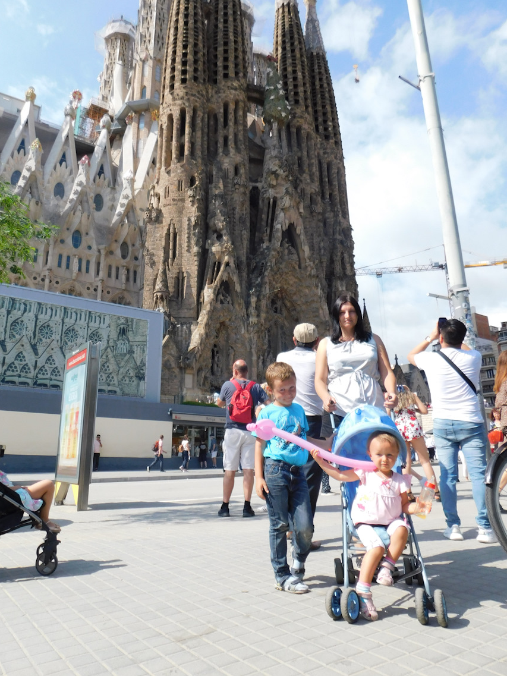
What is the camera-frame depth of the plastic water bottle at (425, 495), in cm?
270.1
